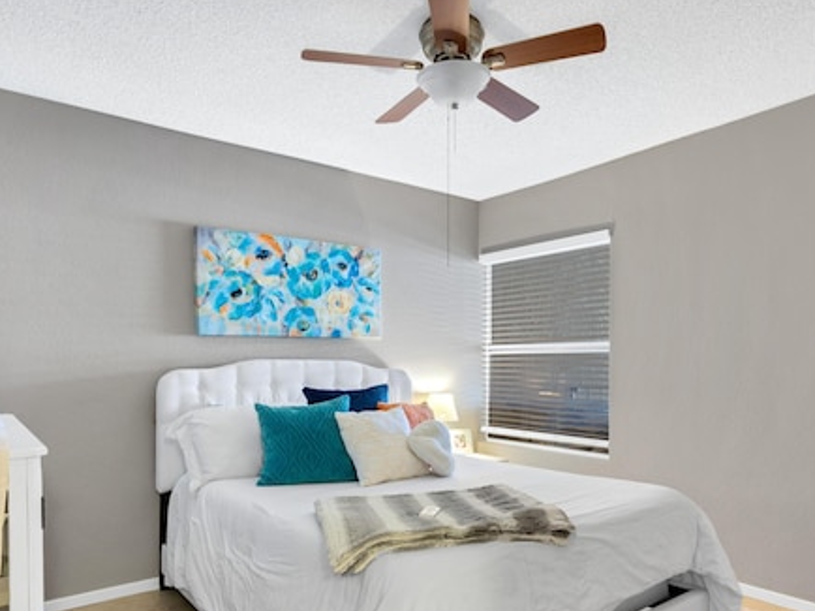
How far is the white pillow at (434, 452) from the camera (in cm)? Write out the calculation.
Edges: (435, 419), (435, 475)
Physical size ≈ 26.1 cm
Apparent size = 475 - 419 = 56 px
Focal length ≈ 600 px
Distance from the camera = focal length * physical size / apparent size = 600 * 26.1 / 56 = 279.6 cm
